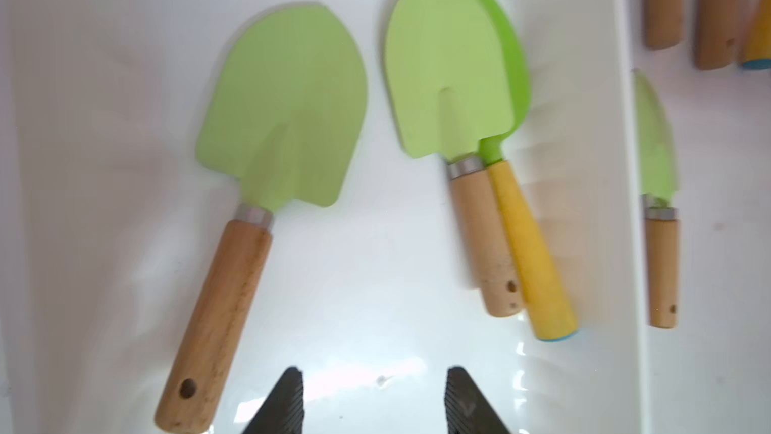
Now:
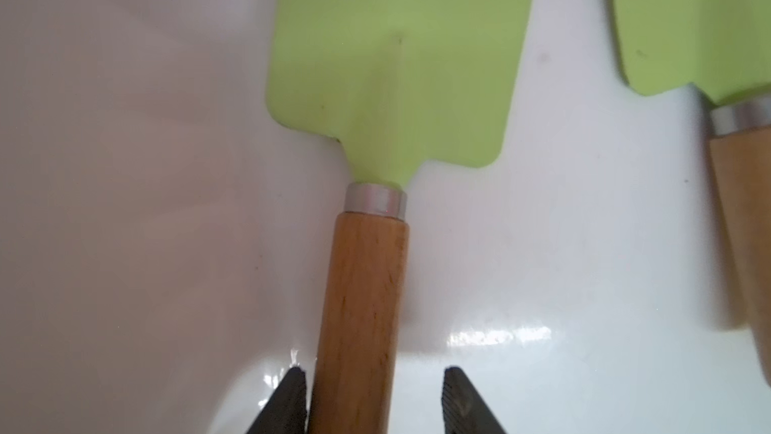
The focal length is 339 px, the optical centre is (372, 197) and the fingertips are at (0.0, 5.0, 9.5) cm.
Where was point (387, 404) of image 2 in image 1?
[235, 337]
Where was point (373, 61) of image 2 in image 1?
[266, 137]
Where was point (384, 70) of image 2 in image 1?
[273, 143]
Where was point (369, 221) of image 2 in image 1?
[246, 225]
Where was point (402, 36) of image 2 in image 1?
[286, 126]
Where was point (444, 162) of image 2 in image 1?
[303, 201]
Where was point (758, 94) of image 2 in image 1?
[465, 158]
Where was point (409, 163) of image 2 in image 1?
[280, 197]
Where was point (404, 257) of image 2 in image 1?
[264, 252]
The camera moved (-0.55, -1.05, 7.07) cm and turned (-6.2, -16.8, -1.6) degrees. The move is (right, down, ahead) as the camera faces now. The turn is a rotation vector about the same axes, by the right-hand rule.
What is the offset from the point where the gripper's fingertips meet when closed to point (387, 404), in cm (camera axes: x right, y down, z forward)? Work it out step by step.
Match in image 1: (235, 337)
Lens distortion: small
With the camera's turn undone = (235, 337) rotated by (6.2, 16.8, 1.6) degrees = (341, 285)
Disparity in y = 285 − 404 = -119 px
Pixels from centre = 285 − 197 = 88 px
Depth = (focal length × move down − pixels from centre × move ahead) ÷ disparity = (339 × (-1.05) − 88 × 7.07) ÷ (-119) = (-355.95 − 622.16) ÷ (-119) = -978.11 ÷ (-119) = 8.2 cm
Right of the camera ≈ 0.3 cm
Down from the camera ≈ 4.7 cm
From the fingertips = (right, down, depth) − fingertips = (0.3, 4.7, 8.2) − (0.0, 5.0, 9.5) = (0.3, -0.3, -1.3) cm
Between the fingers? yes
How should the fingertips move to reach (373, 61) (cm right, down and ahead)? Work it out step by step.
Match in image 1: (266, 137)
Lens distortion: small, but non-square pixels can throw off triangulation
Depth ≈ 9.7 cm
Right of the camera ≈ 0.0 cm
Down from the camera ≈ -3.6 cm
From the fingertips = (right, down, depth) − fingertips = (0.0, -3.6, 9.7) − (0.0, 5.0, 9.5) = (0.0, -8.6, 0.2) cm
Between the fingers? no
